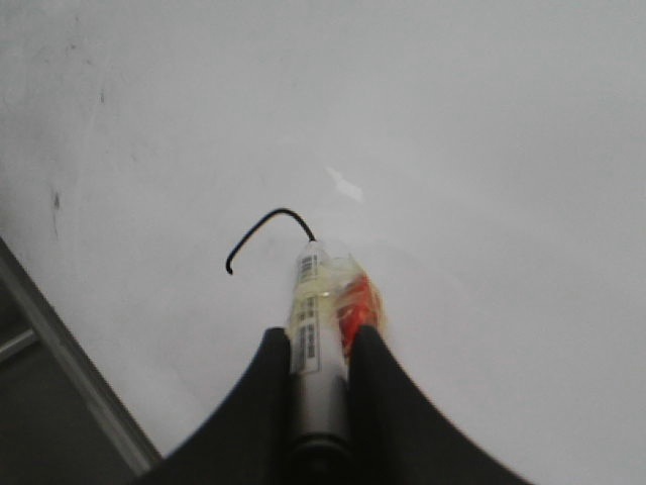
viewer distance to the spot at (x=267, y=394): 3.3 in
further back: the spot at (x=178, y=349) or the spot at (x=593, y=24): the spot at (x=178, y=349)
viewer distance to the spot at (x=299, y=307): 4.7 in
